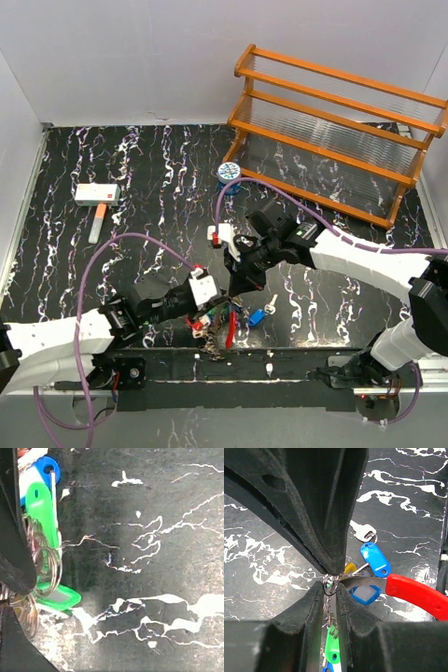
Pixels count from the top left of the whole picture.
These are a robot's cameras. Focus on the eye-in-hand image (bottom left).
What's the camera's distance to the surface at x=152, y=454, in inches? 9.2 inches
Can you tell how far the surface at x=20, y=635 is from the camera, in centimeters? 10.7 centimeters
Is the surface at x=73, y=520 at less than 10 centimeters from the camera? no
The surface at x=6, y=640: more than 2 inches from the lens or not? yes
